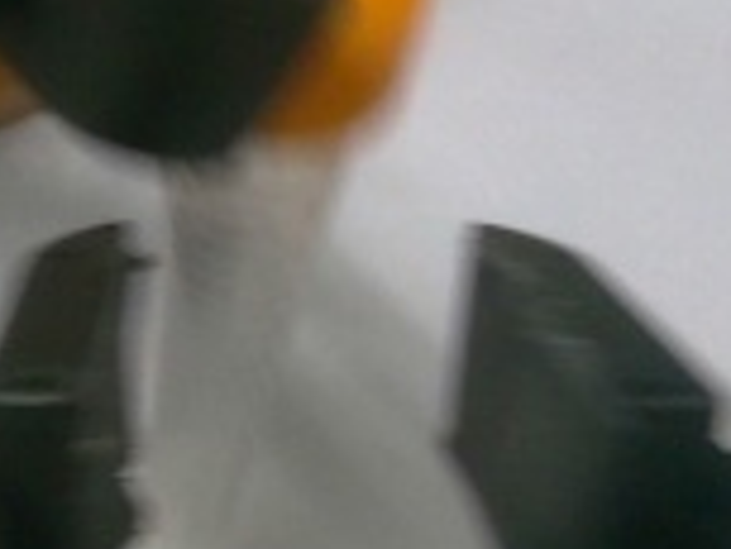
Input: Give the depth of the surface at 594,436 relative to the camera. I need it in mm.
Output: Roughly 81 mm
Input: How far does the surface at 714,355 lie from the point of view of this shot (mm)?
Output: Roughly 264 mm
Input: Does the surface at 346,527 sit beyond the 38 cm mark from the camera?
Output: No
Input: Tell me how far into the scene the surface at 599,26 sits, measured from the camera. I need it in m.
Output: Roughly 0.34 m
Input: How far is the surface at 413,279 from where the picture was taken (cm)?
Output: Roughly 27 cm
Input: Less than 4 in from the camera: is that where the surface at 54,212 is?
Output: No
